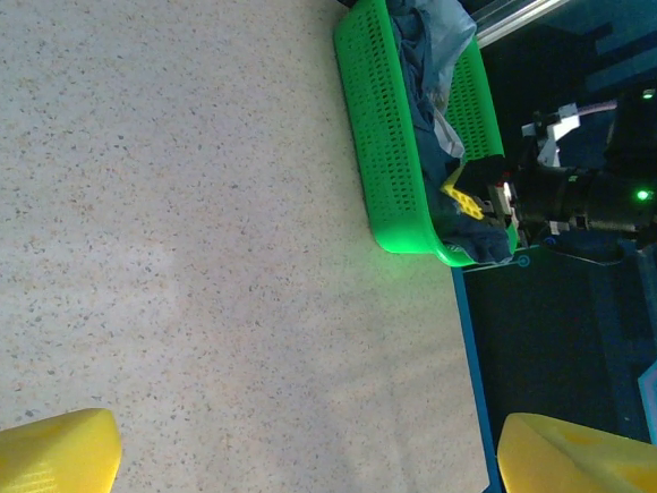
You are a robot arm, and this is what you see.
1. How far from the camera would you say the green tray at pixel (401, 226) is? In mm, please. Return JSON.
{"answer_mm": 495}
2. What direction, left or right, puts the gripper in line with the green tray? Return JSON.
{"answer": "right"}
